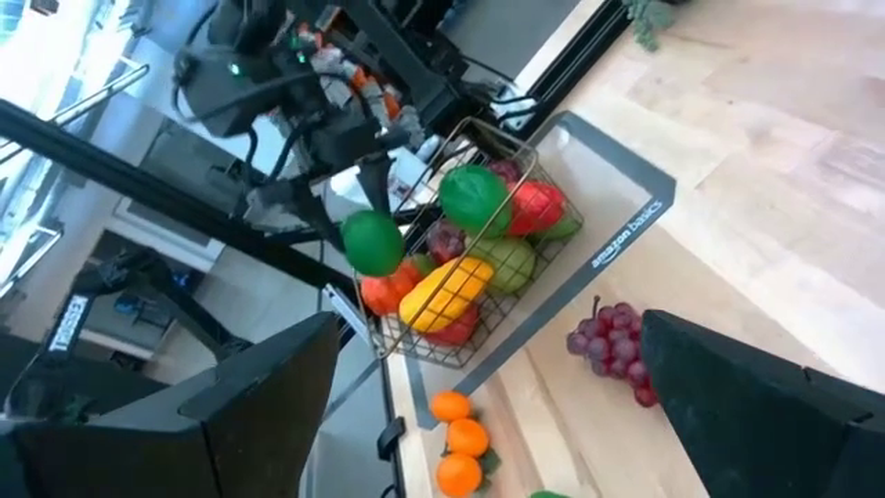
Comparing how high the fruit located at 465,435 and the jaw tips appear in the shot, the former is lower.
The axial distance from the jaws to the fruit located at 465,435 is 10.5 inches.
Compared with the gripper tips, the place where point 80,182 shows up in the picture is higher.
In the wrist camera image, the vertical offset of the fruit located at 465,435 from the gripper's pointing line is 11.1 inches down.
